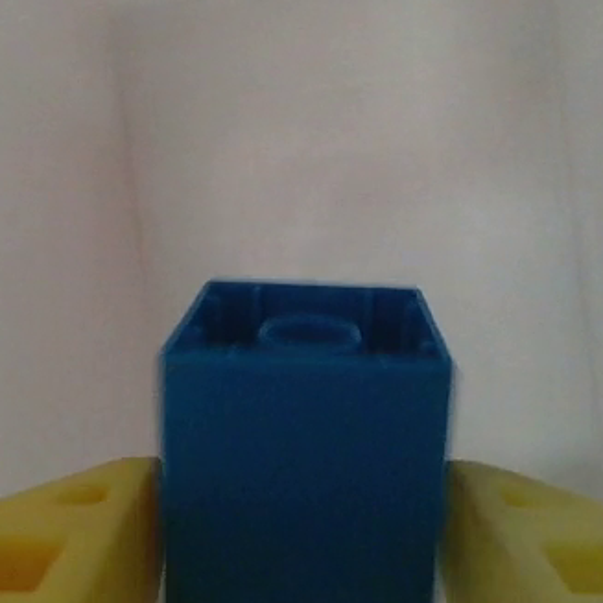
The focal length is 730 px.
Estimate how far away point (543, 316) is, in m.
0.159
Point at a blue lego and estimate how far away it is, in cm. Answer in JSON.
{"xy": [305, 419], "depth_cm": 7.9}
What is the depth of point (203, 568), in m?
0.083
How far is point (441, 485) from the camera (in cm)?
8.0
